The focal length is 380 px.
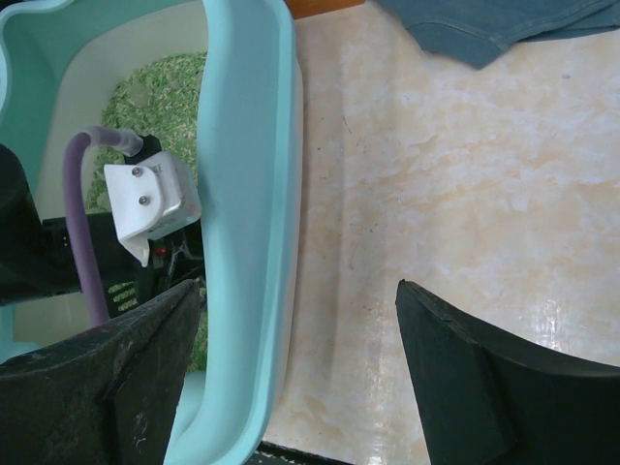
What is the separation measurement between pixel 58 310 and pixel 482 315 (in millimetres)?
463

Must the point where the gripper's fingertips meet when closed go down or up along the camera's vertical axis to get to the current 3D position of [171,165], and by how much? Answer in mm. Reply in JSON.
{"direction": "up", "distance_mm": 62}

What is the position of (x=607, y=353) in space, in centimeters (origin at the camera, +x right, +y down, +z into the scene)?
(22.8, 9.0, 28.7)

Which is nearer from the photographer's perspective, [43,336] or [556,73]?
[556,73]

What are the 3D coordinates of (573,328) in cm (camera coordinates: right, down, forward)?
(21.0, 7.4, 29.7)

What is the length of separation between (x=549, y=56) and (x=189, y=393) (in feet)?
1.398

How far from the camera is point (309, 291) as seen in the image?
387mm

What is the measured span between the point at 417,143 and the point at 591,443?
0.344 m

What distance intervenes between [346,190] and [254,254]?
0.469ft

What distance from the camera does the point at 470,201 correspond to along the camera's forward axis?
34.3cm

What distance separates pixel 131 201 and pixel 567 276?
0.329 m

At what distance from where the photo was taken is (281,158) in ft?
1.033

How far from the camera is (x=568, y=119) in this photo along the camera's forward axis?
1.061ft

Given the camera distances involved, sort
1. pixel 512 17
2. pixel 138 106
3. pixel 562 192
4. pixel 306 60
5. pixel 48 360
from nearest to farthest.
pixel 48 360
pixel 562 192
pixel 512 17
pixel 306 60
pixel 138 106

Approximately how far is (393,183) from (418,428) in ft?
0.735

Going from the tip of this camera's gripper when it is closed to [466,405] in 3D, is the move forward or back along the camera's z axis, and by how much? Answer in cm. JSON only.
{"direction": "back", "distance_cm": 6.2}

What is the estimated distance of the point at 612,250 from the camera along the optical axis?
0.296 metres

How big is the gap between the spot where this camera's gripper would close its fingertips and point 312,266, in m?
0.242

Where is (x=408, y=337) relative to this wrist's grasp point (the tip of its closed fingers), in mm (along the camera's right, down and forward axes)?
(38, 15, -17)

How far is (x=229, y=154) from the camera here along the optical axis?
27.9cm

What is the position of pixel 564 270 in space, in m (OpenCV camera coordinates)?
(0.208, 0.028, 0.306)

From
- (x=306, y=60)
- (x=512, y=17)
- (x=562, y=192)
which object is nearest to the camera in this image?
(x=562, y=192)

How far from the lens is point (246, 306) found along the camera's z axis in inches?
11.13

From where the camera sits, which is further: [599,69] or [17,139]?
[17,139]

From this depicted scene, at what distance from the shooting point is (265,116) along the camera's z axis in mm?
312

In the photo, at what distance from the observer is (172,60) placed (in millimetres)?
473
